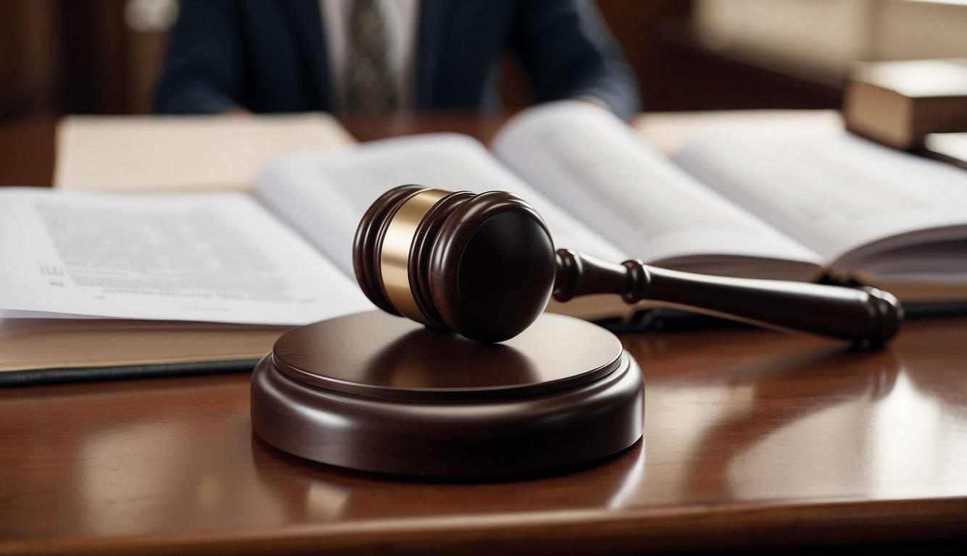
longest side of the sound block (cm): 11.5
